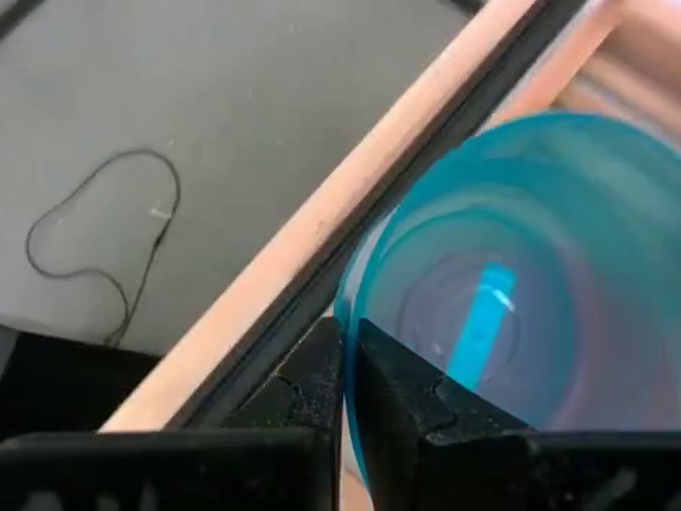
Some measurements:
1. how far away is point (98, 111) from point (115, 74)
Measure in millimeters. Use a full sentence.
Going straight from point (115, 74) to point (98, 111) covers 127 mm.
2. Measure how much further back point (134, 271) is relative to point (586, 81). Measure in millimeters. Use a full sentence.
From the viewpoint, point (134, 271) is farther than point (586, 81) by approximately 813 mm.
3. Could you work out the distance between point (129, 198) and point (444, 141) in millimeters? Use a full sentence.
Measured point to point, point (129, 198) and point (444, 141) are 1083 mm apart.
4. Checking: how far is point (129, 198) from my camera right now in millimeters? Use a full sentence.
From the viewpoint of this photo, point (129, 198) is 1147 mm away.
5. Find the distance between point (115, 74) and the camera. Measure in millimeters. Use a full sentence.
Relative to the camera, point (115, 74) sits at a depth of 1268 mm.
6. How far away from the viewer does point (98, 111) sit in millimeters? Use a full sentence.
The range from the camera to point (98, 111) is 1230 mm.
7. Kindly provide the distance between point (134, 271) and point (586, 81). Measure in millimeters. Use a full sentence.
The distance separating point (134, 271) and point (586, 81) is roughly 1048 mm.
